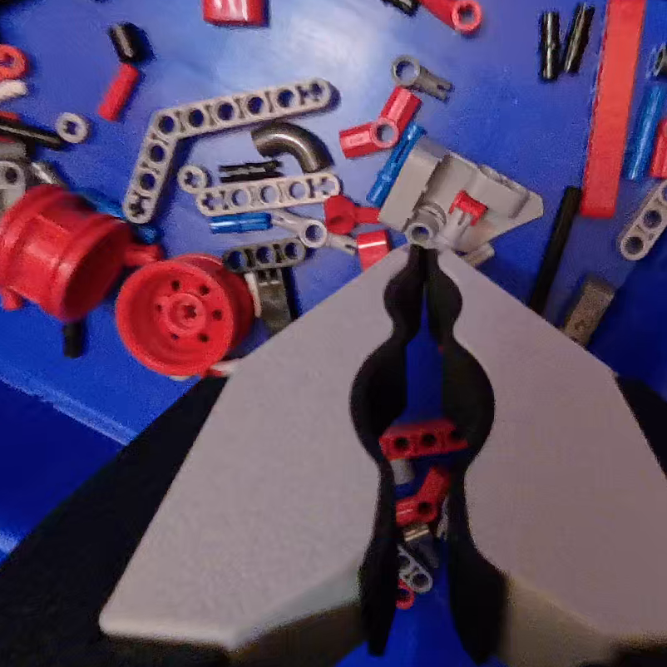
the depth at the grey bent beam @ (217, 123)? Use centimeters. 18
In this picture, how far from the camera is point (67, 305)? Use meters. 0.18
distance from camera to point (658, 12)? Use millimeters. 158
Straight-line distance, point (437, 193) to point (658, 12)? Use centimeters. 7
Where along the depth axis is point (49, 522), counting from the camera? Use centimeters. 8
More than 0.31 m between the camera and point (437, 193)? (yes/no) no
